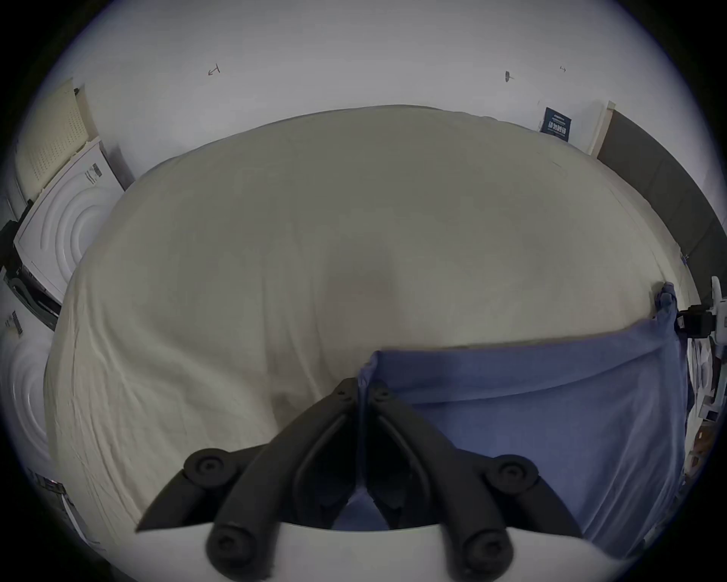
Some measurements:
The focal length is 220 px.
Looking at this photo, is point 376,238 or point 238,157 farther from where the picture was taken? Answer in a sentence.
Point 238,157 is the more distant one.
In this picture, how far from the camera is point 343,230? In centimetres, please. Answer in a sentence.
I'd estimate 18.0 centimeters.
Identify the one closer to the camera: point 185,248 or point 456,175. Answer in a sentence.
The nearer one is point 185,248.
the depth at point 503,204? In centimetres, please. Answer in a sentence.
Its depth is about 18.9 centimeters.
